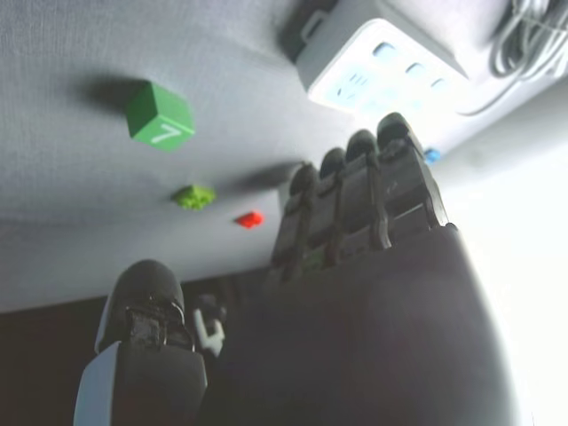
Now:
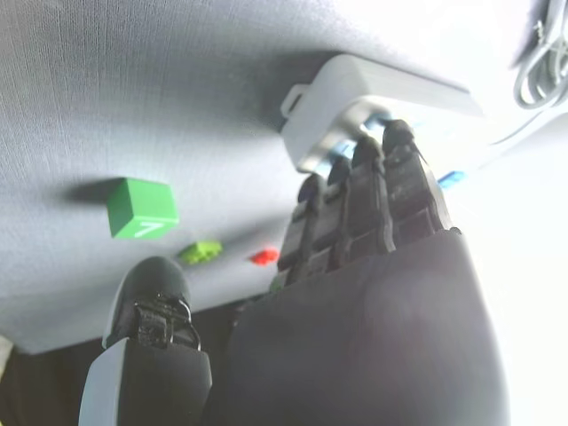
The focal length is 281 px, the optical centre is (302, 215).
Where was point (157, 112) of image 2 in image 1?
[196, 10]
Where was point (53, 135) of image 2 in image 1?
[99, 12]
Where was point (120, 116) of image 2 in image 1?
[163, 6]
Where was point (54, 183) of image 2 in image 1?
[83, 72]
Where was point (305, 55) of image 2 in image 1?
out of view
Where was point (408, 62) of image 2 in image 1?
[410, 11]
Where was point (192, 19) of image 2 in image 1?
out of view
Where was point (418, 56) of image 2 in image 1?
[418, 6]
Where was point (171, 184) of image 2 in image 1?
[188, 101]
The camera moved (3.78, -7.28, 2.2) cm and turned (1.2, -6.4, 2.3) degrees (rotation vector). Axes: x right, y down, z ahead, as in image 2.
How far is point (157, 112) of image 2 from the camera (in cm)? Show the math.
In image 1: (196, 10)
Lens distortion: too large to triangulate
Depth ≈ 18.6 cm
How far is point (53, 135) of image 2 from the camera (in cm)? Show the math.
In image 1: (99, 12)
Lens distortion: too large to triangulate
Depth ≈ 16.5 cm
